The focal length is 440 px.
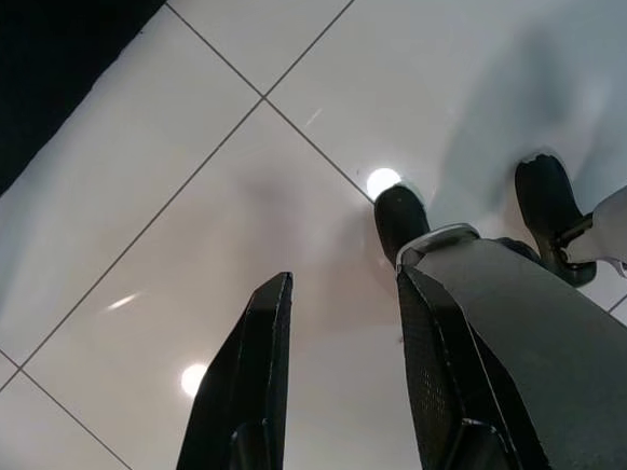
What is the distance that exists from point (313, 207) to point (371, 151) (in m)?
0.118

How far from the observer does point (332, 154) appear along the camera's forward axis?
635 millimetres

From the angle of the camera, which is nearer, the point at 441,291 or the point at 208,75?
the point at 441,291

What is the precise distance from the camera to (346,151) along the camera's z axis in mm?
633

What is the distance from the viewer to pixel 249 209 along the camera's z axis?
0.650 meters

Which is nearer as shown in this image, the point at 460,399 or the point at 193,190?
the point at 460,399

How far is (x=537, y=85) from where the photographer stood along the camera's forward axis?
61.0 centimetres

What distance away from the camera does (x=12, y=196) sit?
67.8cm

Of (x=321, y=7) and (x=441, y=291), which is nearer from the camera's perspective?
(x=441, y=291)

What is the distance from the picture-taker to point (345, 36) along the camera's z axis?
0.611 m

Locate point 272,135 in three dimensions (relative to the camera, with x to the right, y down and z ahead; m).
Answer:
(-0.061, -0.147, 0.634)

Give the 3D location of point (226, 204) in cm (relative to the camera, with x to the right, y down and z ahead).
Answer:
(-13.2, -4.7, 65.1)

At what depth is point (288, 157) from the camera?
2.092ft

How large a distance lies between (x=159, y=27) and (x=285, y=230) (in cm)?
34.9

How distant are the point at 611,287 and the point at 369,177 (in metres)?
0.398

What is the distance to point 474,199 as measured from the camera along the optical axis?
0.635m

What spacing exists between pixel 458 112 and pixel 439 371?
0.604 meters

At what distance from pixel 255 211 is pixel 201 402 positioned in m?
0.585

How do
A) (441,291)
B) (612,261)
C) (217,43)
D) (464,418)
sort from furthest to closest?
(217,43)
(612,261)
(441,291)
(464,418)

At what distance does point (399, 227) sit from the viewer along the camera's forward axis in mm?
613

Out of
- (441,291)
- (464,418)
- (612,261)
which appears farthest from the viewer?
(612,261)

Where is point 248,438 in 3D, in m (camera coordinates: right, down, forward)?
(-0.010, 0.032, 0.068)

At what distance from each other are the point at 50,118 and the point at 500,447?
73.4 centimetres
